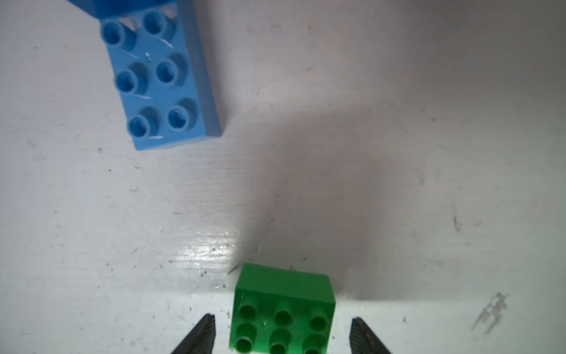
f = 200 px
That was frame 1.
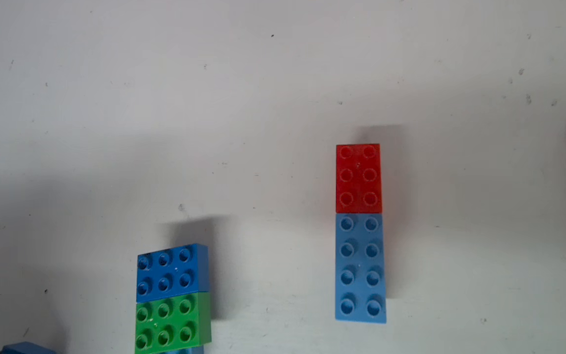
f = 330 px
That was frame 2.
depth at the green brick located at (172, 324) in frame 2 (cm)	23.4
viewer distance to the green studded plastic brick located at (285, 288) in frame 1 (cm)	9.5
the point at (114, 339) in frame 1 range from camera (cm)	12.0
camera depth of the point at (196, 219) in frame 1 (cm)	10.8
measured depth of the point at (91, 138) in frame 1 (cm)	10.1
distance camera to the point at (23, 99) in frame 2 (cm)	39.0
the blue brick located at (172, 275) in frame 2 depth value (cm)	24.5
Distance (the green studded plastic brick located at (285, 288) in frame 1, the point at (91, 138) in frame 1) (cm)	12.1
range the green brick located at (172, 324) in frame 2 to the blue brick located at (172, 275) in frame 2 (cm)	3.0
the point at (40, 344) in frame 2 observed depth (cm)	29.4
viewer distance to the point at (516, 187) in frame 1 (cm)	10.3
